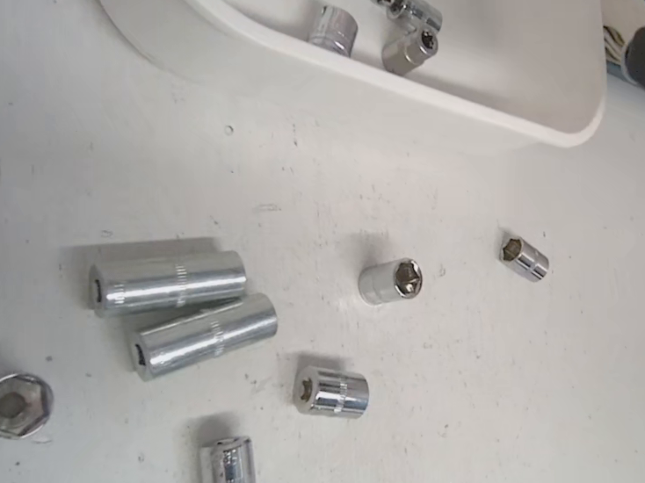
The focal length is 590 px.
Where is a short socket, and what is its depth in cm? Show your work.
Pixel: (392, 283)
Edge pixels: (359, 287), (422, 276)
Span in the image = √((422 - 359)² + (287 - 276)²) = 64 px
True span ≈ 2.9 cm
Distance = focal length × true span / span in the image = 590 × 2.9 / 64 = 26.7 cm
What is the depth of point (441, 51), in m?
0.342
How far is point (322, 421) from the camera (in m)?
0.249
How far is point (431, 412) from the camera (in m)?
0.292
